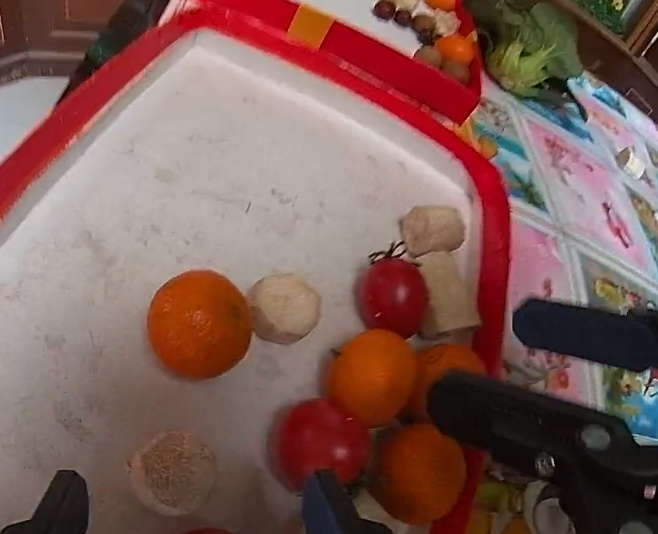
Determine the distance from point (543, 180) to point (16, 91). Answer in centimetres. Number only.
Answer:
143
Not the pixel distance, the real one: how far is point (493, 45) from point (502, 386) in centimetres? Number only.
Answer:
41
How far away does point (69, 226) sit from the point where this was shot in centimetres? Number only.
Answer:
17
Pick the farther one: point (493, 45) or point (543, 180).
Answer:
point (493, 45)
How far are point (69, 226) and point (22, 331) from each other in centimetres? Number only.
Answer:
5
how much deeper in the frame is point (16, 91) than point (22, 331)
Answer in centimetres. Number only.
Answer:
103
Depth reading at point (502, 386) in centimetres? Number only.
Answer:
11
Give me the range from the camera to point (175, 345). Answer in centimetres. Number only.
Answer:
14
